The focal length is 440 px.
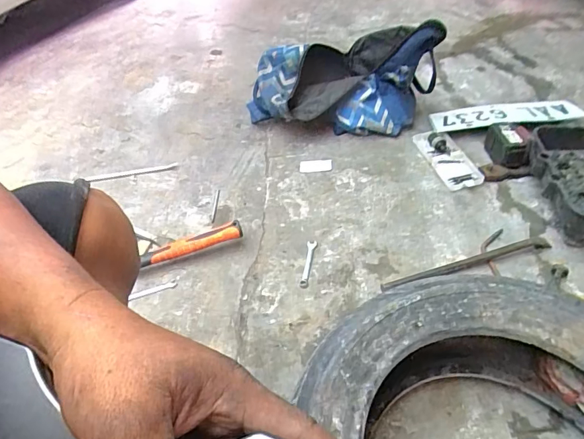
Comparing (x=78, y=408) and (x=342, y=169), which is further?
(x=342, y=169)

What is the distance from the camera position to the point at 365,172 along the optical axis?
115.3cm

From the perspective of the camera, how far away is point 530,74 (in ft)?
5.070

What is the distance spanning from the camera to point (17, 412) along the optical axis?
24.0 cm

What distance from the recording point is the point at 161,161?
3.996 feet

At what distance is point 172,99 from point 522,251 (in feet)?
3.852

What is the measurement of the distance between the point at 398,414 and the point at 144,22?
222.4cm

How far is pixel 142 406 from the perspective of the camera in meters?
0.204

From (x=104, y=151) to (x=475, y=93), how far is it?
1.201 m

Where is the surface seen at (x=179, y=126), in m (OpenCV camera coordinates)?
(-0.359, -0.294, 1.388)

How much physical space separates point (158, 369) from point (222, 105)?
131.5 centimetres

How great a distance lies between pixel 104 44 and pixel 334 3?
1331mm

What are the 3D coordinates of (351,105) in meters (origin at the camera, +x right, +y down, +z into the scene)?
(0.175, -0.331, 1.272)

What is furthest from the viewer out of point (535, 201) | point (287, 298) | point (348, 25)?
point (348, 25)

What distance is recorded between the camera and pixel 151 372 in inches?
8.50

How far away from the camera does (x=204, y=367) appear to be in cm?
22.8

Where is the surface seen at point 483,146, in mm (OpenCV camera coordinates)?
(537, -205, 1221)

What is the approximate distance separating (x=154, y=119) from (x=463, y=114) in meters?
0.976

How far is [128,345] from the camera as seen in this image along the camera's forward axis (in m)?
0.224

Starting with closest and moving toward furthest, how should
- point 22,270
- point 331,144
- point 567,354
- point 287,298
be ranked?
1. point 22,270
2. point 567,354
3. point 287,298
4. point 331,144

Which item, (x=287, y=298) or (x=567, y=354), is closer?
(x=567, y=354)

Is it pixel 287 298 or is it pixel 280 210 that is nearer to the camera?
pixel 287 298

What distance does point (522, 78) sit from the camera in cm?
152.8
